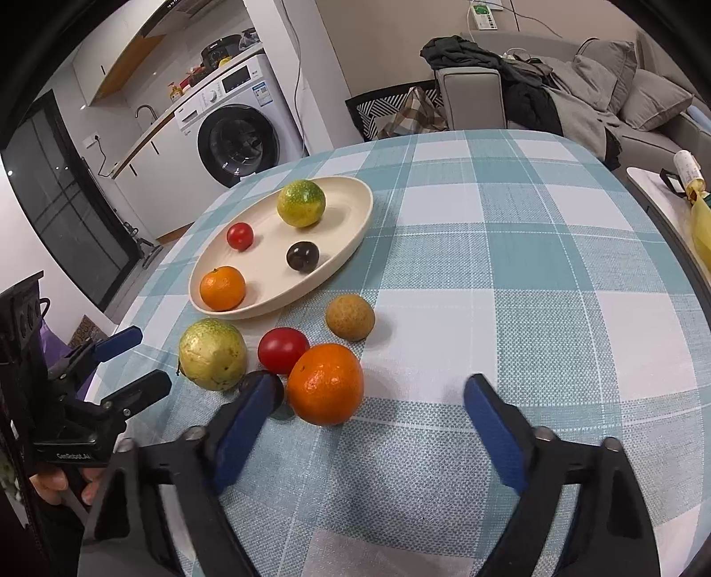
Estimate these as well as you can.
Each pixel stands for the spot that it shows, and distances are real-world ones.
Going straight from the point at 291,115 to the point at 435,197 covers 114.2 centimeters.
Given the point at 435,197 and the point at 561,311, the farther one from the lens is the point at 435,197.
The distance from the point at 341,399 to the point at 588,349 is 13.4 centimeters.
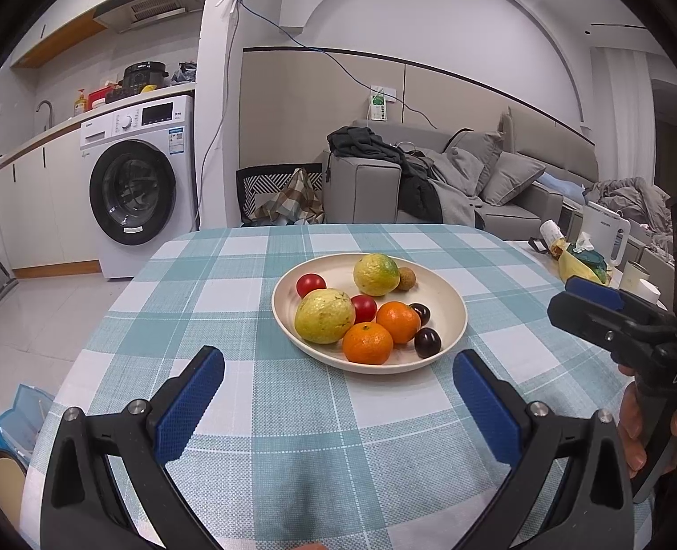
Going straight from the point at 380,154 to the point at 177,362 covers 103.3 centimeters.
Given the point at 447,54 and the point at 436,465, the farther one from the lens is the point at 447,54.
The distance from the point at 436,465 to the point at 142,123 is 136.2 centimeters.
